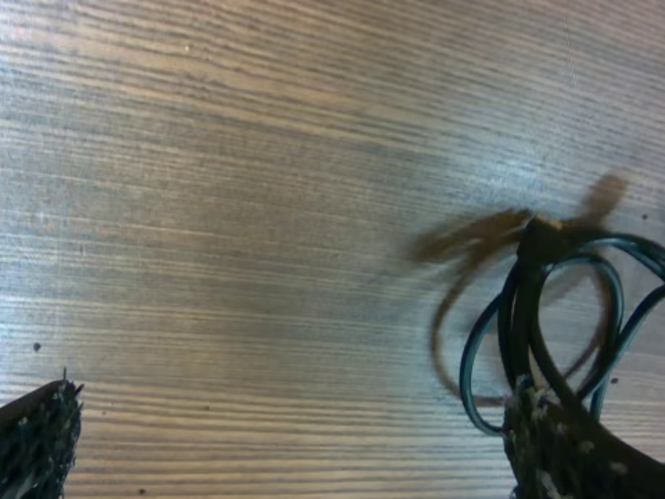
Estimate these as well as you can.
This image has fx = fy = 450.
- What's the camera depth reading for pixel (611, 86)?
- approximately 197 millimeters
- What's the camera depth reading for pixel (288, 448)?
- approximately 230 millimeters
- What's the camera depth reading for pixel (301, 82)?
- approximately 160 millimeters
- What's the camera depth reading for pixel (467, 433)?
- approximately 262 millimeters
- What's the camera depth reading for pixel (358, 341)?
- approximately 214 millimeters
